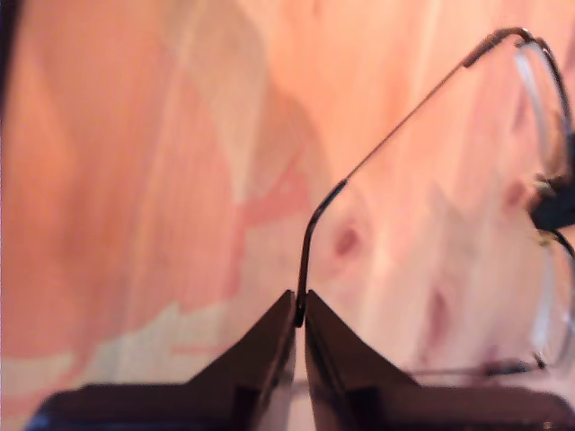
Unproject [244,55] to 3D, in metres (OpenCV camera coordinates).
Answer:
(-0.020, -0.068, 0.169)

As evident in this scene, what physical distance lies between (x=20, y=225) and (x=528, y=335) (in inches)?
13.83

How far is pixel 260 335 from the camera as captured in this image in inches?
3.88

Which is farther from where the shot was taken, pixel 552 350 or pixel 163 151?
pixel 552 350

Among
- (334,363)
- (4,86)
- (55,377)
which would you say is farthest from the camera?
(55,377)

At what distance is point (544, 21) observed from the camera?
281mm

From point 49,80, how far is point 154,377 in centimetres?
11.8

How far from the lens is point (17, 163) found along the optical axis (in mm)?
133

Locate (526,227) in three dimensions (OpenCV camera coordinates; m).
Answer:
(0.173, 0.007, 0.304)

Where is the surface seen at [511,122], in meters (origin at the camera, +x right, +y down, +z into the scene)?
(0.147, -0.064, 0.276)

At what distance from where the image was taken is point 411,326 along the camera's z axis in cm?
25.0

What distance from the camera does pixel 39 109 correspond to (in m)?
0.134

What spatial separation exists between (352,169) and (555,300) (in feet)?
0.824

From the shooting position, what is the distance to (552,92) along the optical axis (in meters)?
0.298

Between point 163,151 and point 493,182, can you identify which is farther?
point 493,182

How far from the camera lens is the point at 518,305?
31.3 centimetres

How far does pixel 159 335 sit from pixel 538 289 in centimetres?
29.7

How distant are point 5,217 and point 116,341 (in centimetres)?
6.0

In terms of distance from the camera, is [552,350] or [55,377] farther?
[552,350]

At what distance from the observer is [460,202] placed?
0.259 m

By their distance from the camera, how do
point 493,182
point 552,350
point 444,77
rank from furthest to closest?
point 552,350 → point 493,182 → point 444,77

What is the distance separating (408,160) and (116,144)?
152mm

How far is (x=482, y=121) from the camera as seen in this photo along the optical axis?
0.260 meters
